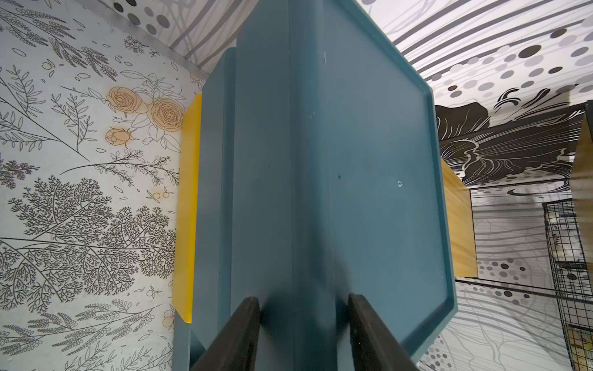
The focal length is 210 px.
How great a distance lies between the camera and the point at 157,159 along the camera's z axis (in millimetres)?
239

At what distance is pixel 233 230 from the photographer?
0.13m

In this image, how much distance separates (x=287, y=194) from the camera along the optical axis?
92 mm

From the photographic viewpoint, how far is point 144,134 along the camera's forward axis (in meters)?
0.23

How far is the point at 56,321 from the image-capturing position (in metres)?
0.18

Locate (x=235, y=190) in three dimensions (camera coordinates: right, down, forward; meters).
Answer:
(-0.041, 0.003, 0.132)

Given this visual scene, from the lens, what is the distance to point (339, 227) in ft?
0.33

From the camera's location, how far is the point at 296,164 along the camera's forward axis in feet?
0.29

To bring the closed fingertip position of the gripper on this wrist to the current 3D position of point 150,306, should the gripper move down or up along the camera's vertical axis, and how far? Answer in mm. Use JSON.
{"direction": "down", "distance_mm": 69}

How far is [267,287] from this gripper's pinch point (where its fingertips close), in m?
0.02

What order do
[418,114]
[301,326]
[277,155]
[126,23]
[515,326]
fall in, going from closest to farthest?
[301,326]
[277,155]
[418,114]
[126,23]
[515,326]

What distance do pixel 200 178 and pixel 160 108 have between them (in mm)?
127

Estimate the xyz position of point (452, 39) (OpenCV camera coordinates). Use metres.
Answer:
(0.173, -0.157, 0.236)

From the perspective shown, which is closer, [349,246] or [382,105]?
[349,246]

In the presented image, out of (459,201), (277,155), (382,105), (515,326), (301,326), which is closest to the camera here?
(301,326)

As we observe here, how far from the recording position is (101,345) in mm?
192

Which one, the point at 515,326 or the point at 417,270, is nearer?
the point at 417,270

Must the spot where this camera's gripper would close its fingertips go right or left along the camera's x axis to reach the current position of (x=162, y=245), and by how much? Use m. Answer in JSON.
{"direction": "left", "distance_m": 0.155}

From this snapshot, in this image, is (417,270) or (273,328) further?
(417,270)

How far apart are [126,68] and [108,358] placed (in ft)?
0.90

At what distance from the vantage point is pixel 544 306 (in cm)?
53.3

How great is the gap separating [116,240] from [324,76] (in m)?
0.24

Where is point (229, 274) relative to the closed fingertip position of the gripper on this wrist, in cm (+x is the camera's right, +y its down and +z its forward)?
(-4.6, 0.3, 3.9)

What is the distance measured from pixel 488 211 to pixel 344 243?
0.79 meters

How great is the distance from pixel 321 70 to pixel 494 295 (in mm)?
829

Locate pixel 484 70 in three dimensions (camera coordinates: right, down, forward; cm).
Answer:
(23.5, -13.9, 26.4)

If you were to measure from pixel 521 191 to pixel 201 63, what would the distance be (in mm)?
788
